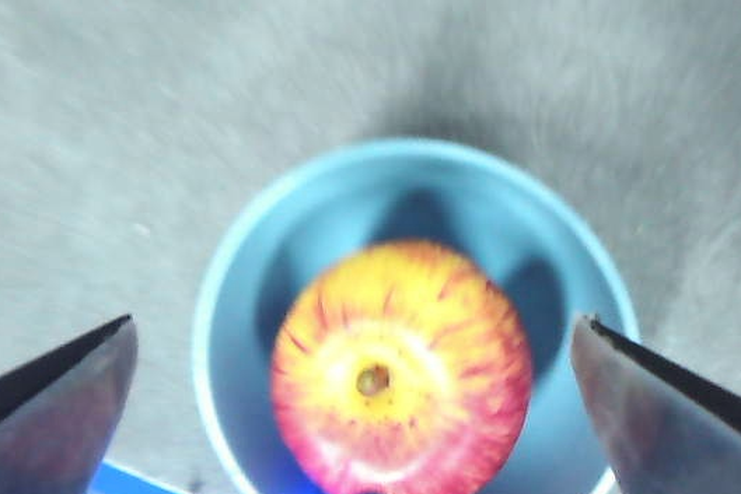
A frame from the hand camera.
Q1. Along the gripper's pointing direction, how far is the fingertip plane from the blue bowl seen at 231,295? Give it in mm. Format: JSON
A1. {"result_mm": 51}

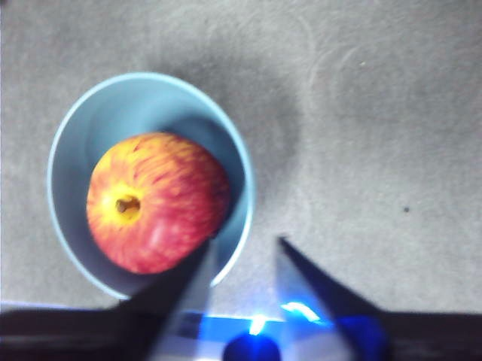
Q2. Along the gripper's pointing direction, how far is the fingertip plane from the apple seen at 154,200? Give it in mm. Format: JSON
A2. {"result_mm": 32}

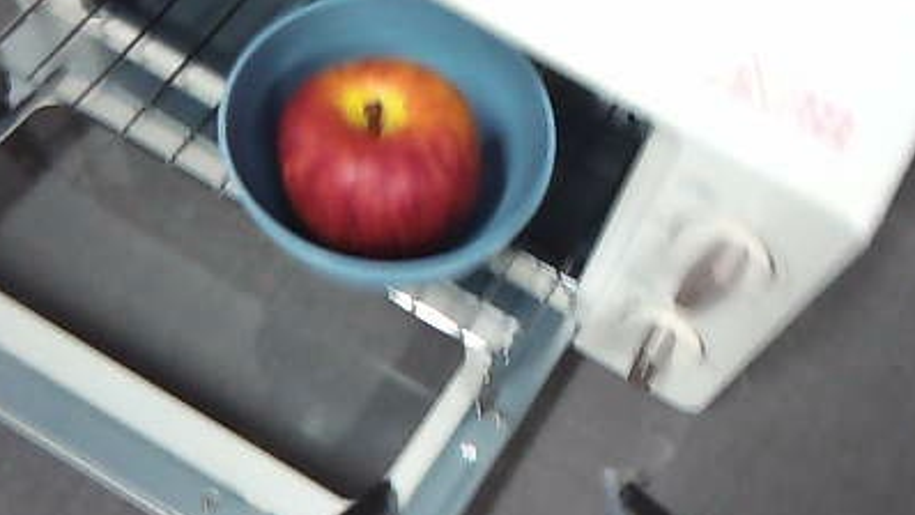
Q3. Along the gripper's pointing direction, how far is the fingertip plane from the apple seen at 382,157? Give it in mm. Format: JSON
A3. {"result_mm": 230}

